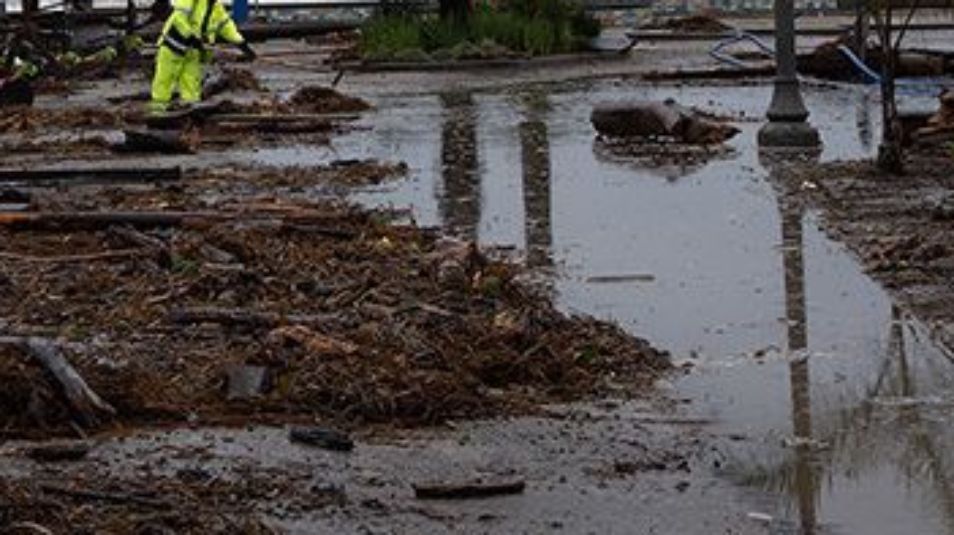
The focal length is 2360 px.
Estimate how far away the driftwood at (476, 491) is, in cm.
712.5
